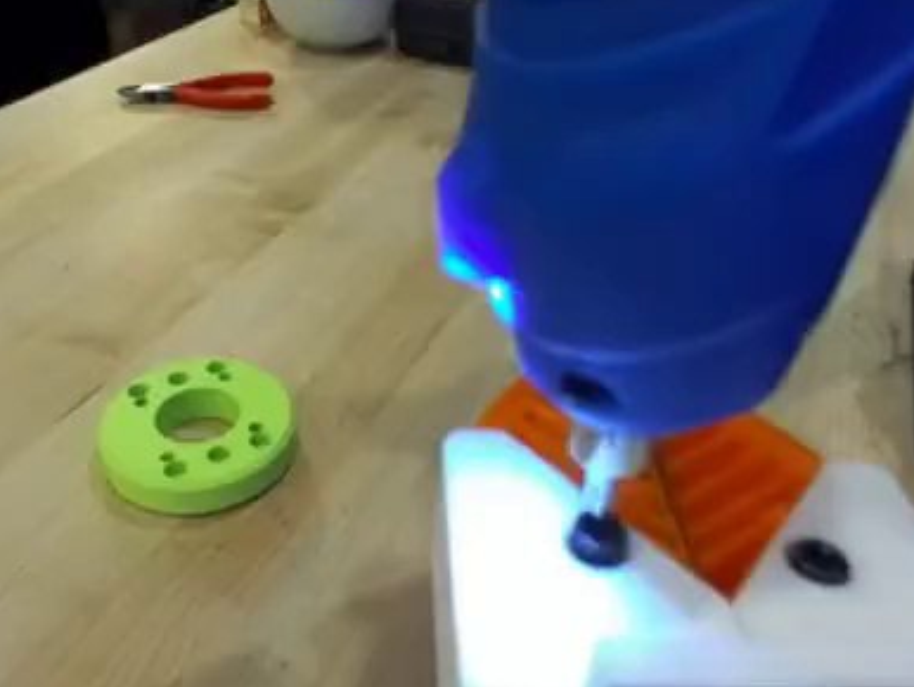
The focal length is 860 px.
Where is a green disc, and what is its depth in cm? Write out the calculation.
Pixel: (185, 474)
Opposite edges: (98, 435), (292, 435)
Size in pixels = 292 − 98 = 194 px
Physical size ≈ 8.6 cm
Depth = focal length × physical size / size in pixels = 860 × 8.6 / 194 = 38.1 cm
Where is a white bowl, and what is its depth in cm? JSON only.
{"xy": [332, 17], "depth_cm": 81.9}
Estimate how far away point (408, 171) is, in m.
0.650
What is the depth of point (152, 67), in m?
0.814
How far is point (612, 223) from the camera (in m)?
0.085
